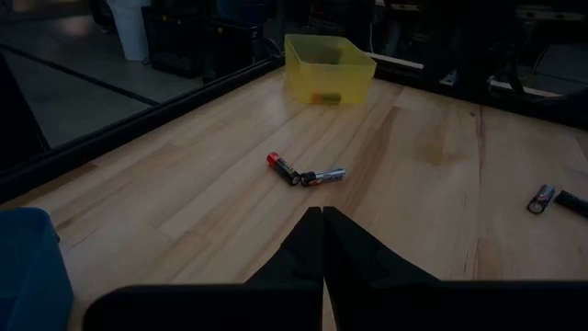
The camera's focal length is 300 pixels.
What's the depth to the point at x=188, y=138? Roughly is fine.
It's roughly 15 inches from the lens.
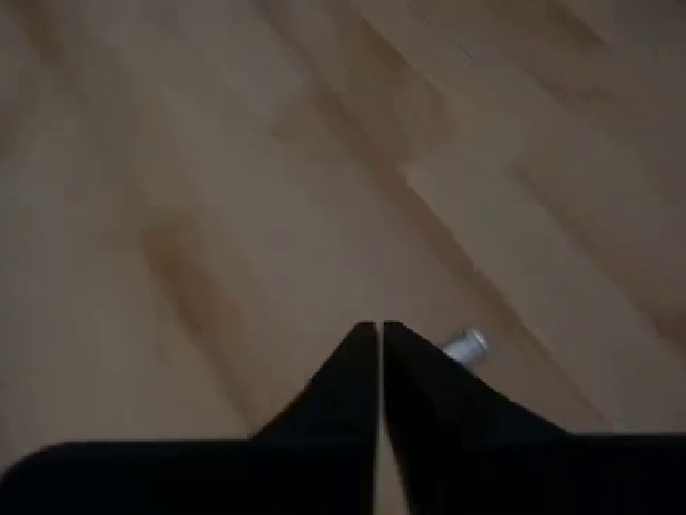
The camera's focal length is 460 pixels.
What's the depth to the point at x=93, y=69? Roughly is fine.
It's roughly 12 inches from the lens.
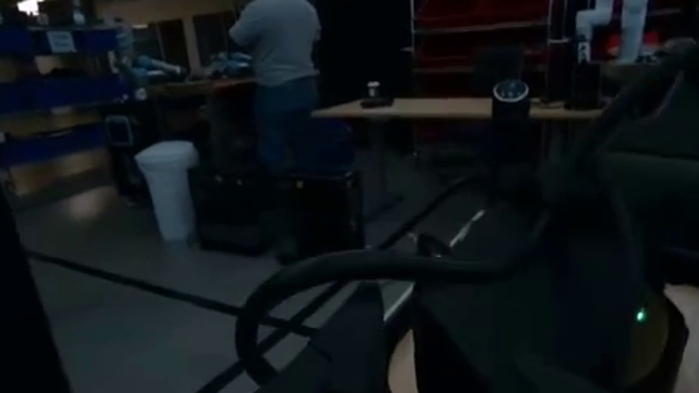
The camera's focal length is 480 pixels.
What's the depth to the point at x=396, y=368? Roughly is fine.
It's roughly 19 inches from the lens.
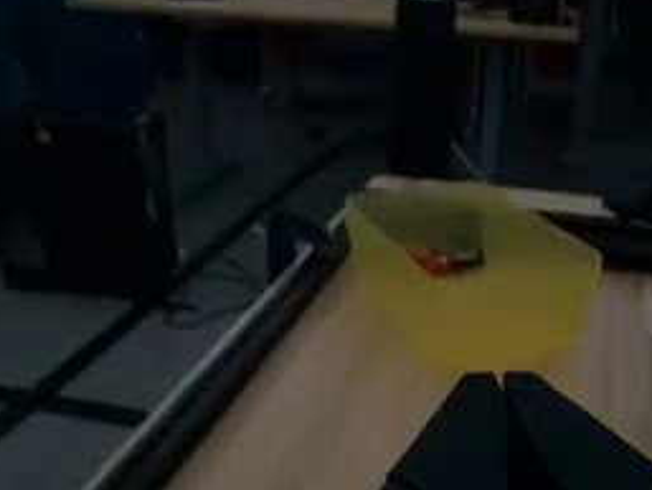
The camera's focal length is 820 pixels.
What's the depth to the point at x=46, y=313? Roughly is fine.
It's roughly 100 inches from the lens.
